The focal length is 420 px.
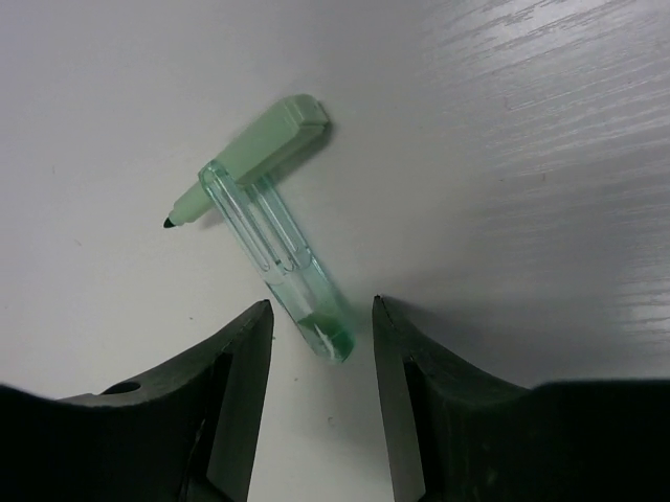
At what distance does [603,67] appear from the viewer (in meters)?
0.099

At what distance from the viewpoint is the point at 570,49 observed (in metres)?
0.101

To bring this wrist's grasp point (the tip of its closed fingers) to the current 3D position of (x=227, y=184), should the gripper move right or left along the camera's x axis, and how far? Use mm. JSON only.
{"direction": "left", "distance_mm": 32}

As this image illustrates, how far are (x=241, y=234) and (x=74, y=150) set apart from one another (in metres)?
0.126

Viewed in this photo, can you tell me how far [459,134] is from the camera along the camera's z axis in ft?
0.392

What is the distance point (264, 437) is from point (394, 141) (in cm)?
15.6

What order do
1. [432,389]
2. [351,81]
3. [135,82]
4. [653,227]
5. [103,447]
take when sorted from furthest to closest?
[135,82] > [351,81] > [653,227] > [432,389] > [103,447]

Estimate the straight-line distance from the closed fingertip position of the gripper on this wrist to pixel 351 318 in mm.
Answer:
14

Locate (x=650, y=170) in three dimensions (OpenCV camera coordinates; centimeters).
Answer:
(7.7, -2.0, 10.1)

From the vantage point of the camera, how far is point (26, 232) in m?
0.259

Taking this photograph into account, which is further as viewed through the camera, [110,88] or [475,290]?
[110,88]

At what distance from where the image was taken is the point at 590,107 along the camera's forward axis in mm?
103

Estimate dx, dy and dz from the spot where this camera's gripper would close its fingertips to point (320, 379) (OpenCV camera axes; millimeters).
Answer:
(-2, 33, 25)

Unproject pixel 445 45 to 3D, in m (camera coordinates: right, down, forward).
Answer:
(0.030, -0.058, 0.114)

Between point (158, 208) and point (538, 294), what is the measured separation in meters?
0.162

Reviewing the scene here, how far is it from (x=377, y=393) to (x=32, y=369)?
29.9cm

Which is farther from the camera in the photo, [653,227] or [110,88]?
[110,88]

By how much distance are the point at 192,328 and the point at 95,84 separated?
0.123 m

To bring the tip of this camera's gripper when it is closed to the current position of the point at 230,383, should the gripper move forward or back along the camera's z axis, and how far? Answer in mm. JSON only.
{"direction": "back", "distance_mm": 64}

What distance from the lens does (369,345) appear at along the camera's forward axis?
0.157m

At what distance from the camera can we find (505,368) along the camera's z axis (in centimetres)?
13.4

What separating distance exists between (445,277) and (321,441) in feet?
0.332

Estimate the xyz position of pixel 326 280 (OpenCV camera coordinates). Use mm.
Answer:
(-4, 10, 156)

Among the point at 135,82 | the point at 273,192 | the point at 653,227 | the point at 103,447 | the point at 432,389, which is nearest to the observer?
the point at 103,447

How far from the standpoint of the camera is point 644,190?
0.336 feet

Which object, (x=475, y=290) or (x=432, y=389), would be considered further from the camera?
(x=475, y=290)

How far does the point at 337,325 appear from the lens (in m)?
0.153
